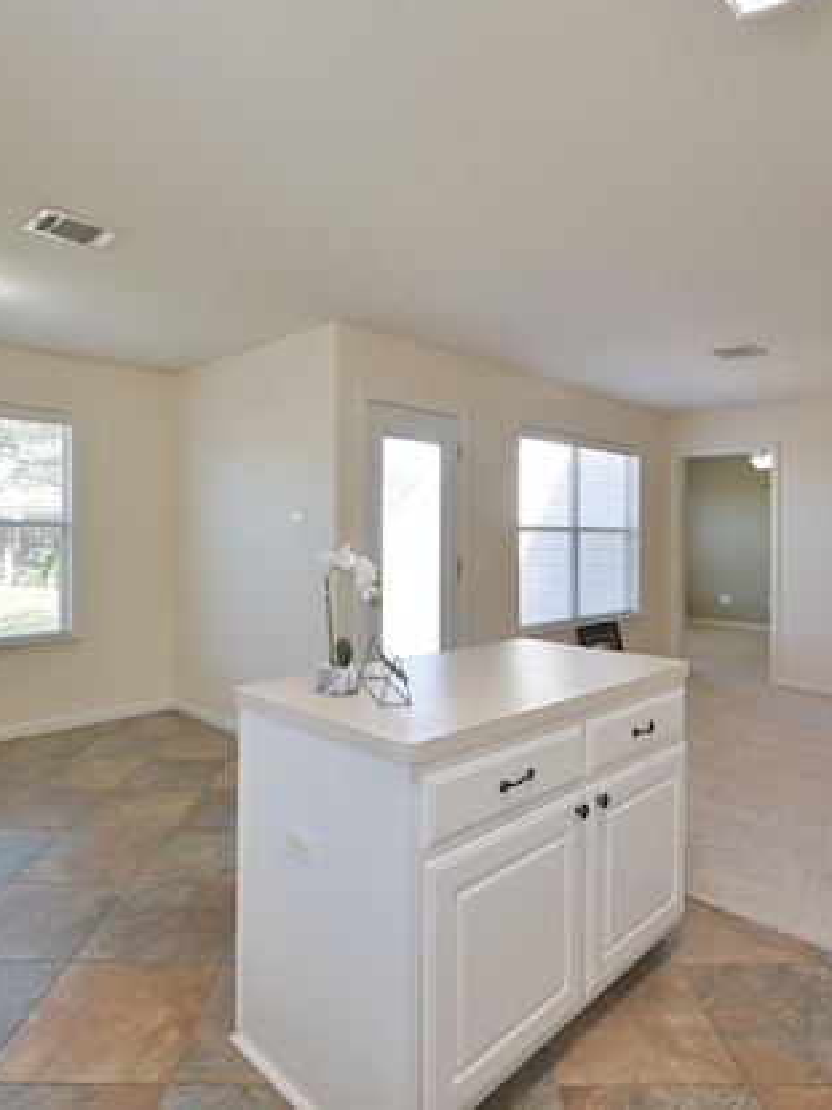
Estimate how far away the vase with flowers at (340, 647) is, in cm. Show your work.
Opposite edges: (348, 542), (348, 694)
Actual size ≈ 38.6 cm
Apparent size = 694 − 542 = 152 px
Focal length ≈ 690 px
Distance = focal length × actual size / apparent size = 690 × 38.6 / 152 = 175.2 cm
